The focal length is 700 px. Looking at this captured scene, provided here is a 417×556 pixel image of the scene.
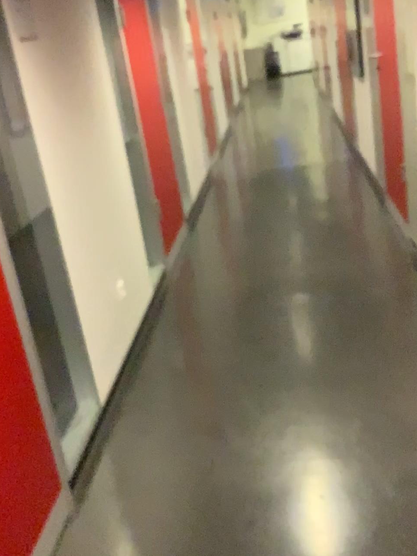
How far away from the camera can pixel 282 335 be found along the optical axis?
3.36m

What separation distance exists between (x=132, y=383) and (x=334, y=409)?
0.95m

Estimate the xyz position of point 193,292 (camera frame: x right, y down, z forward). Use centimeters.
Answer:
(-8, 9, 406)

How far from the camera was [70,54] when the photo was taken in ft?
9.64

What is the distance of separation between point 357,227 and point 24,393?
122 inches

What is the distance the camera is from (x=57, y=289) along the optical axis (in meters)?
2.64

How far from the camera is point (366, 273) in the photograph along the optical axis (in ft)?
12.9

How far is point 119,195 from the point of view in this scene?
3484 millimetres

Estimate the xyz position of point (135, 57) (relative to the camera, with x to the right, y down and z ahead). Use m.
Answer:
(-0.44, -1.33, 4.24)

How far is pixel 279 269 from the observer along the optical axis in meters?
4.18

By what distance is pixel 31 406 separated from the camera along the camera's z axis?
2.19 meters

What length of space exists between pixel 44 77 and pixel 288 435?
1603 millimetres

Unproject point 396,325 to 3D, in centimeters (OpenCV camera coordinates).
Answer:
(87, 22, 327)

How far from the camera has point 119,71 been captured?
392 centimetres

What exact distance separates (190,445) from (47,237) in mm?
934

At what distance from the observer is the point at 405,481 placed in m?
2.21

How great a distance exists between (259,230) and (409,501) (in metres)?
3.01
